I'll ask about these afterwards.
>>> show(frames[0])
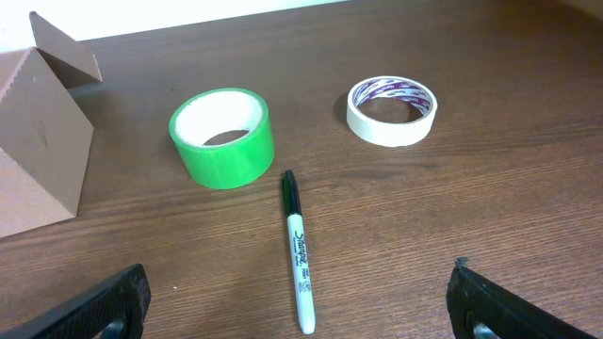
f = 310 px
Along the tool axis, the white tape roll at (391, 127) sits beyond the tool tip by 21.4 cm.
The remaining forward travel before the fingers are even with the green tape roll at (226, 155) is 16.4 cm.
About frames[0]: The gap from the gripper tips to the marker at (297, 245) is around 13.8 cm.
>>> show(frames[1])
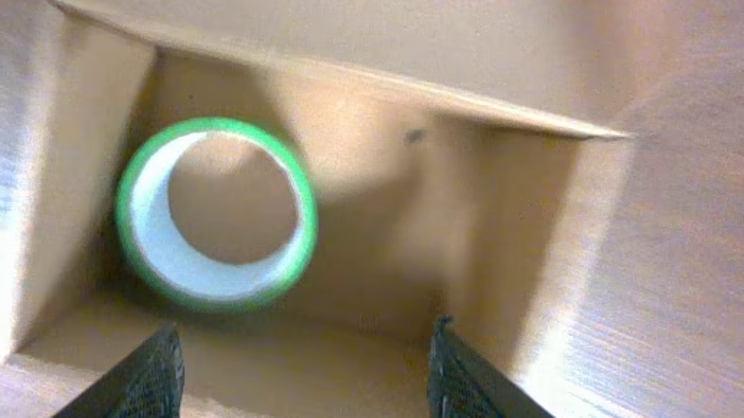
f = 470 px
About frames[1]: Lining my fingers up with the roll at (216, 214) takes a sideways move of 5.1 cm to the left.
